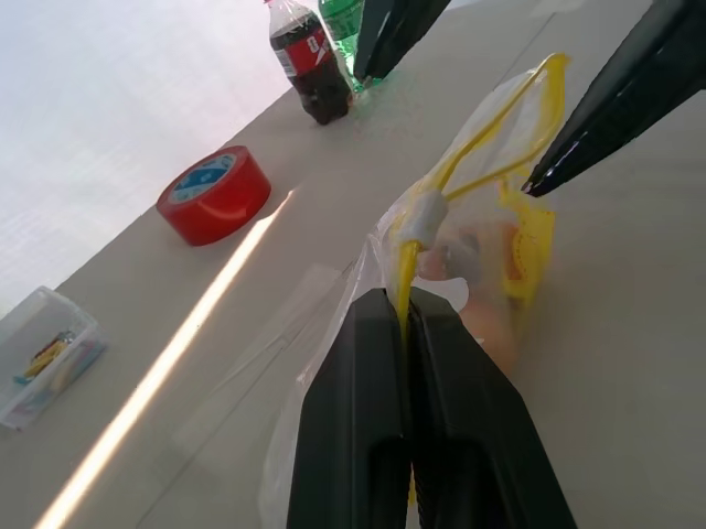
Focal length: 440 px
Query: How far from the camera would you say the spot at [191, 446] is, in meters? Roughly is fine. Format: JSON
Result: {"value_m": 0.26}
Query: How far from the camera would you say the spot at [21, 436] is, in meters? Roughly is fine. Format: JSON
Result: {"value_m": 0.35}
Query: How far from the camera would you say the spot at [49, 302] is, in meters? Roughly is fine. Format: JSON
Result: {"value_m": 0.44}
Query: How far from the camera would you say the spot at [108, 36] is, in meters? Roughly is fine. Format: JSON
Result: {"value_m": 0.72}
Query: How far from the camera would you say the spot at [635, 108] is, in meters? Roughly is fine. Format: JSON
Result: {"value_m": 0.09}
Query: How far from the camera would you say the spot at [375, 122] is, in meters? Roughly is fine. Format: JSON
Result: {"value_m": 0.50}
